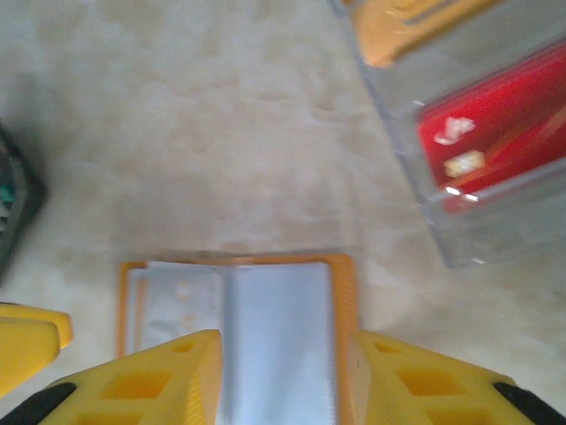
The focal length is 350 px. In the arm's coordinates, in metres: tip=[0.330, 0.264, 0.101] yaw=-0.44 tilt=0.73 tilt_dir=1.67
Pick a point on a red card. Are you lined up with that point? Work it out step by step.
Red card: at (498, 130)
Spot straight below the gripper: (359, 312)
Error right in the picture ≈ 0.059 m
Error up in the picture ≈ 0.064 m
Picture right, in the arm's axes = (cos(yaw), sin(yaw)) = (cos(-0.44), sin(-0.44)) = (0.905, -0.426)
Picture up, in the arm's axes = (-sin(yaw), cos(yaw)) = (0.426, 0.905)
Move = error right × picture right + error up × picture up = 0.059 × (0.905, -0.426) + 0.064 × (0.426, 0.905) = (0.081, 0.033) m
Target = tip + move = (0.330, 0.264) + (0.081, 0.033) = (0.411, 0.297) m
Distance to move = √(0.081² + 0.033²) = 0.087 m
Lined up (within 0.02 m)? 0.087 ≥ 0.02, so no
